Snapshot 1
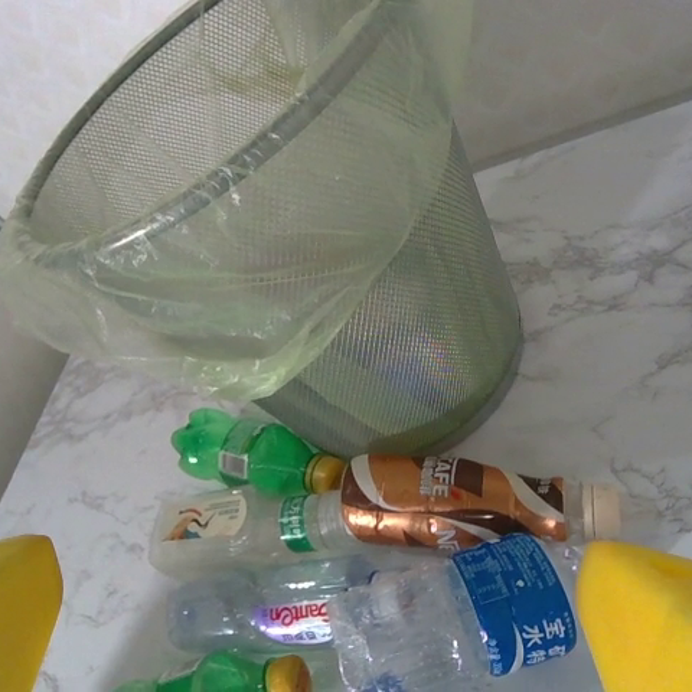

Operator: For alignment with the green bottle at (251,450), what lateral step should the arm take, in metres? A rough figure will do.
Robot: Left: 0.05 m
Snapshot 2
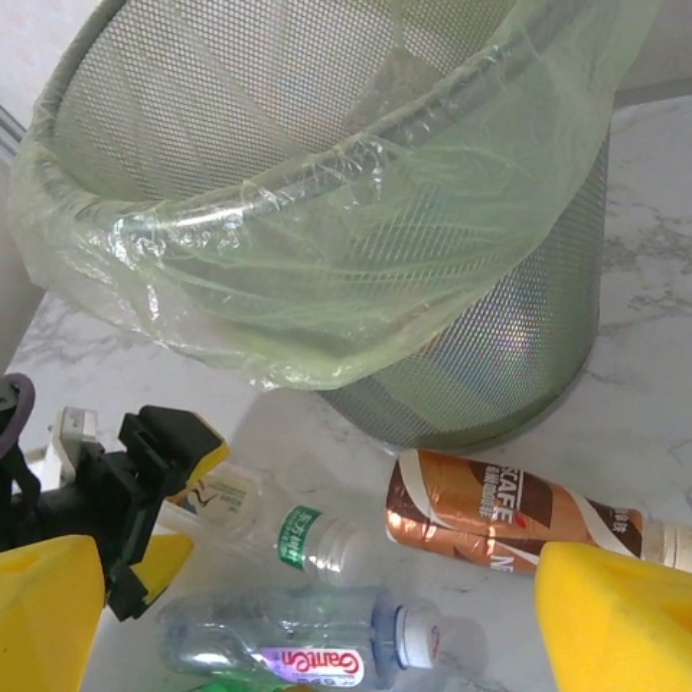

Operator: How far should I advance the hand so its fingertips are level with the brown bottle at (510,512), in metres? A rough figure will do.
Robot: Around 0.17 m
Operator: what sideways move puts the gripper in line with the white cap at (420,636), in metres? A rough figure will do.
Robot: Right: 0.06 m
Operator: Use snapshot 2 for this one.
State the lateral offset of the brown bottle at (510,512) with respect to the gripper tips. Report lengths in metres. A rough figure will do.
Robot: Right: 0.10 m
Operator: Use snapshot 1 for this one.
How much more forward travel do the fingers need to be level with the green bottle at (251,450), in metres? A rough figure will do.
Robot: Around 0.30 m
